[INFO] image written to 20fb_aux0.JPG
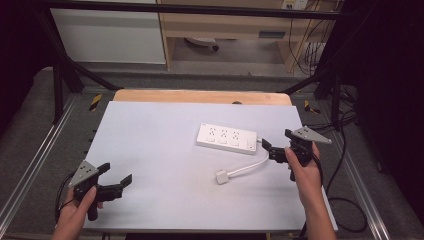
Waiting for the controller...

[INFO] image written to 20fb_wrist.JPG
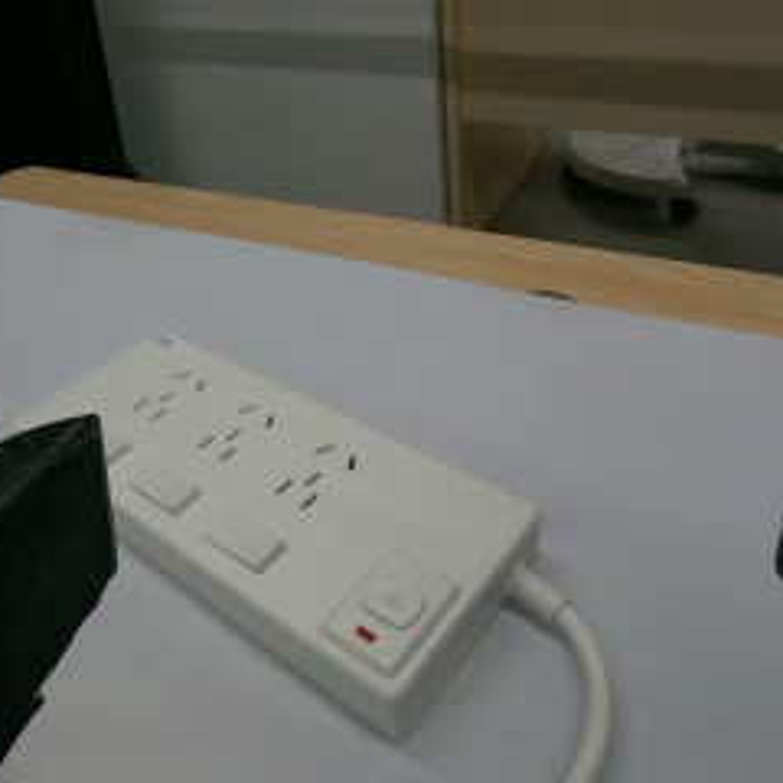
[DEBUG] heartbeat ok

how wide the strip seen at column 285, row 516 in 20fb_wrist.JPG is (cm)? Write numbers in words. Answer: Nine centimetres.
